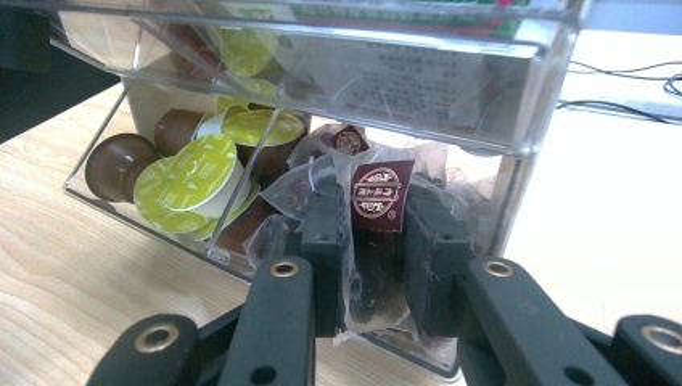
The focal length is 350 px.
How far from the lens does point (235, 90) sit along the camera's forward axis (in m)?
0.18

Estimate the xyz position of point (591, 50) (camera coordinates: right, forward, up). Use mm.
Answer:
(1301, 1800, 737)

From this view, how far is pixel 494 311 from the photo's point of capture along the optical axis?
2.32 inches

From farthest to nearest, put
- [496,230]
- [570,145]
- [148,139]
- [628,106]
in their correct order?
[628,106] > [570,145] > [148,139] > [496,230]

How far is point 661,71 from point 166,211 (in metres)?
2.18

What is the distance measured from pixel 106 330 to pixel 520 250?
0.29m

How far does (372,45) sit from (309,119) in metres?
0.13

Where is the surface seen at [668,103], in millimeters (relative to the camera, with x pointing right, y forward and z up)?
(1342, 1423, 363)

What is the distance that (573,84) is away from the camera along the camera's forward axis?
5.282 feet

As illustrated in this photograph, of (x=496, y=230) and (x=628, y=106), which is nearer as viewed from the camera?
(x=496, y=230)

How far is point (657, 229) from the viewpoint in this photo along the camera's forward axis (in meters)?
0.25

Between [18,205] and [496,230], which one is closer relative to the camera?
[496,230]

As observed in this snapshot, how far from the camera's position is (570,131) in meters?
0.35

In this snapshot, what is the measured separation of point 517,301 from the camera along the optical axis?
0.06 meters

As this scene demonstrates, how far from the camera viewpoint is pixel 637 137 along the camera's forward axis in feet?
1.09

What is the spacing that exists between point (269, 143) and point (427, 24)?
5.39 inches

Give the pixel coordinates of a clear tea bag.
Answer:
(378,200)

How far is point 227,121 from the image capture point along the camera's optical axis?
0.766 ft
